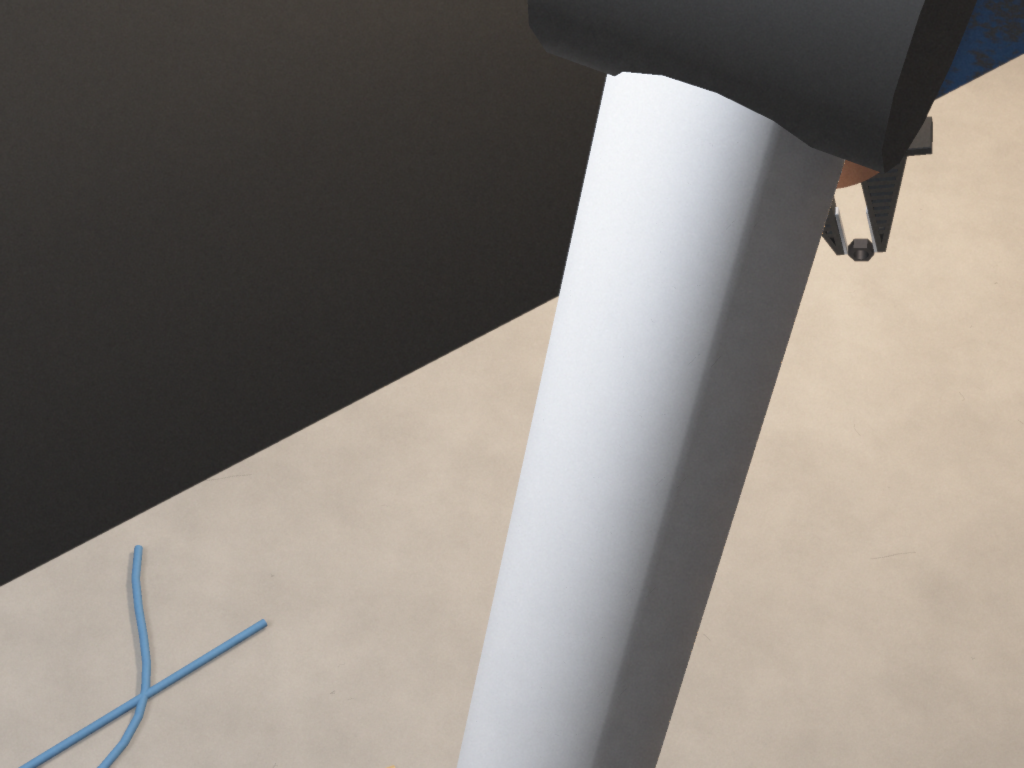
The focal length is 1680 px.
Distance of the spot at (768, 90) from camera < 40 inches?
yes
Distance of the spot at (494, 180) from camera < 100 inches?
yes
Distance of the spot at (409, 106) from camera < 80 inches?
yes
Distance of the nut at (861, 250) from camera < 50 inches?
yes
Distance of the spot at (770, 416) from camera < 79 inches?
yes
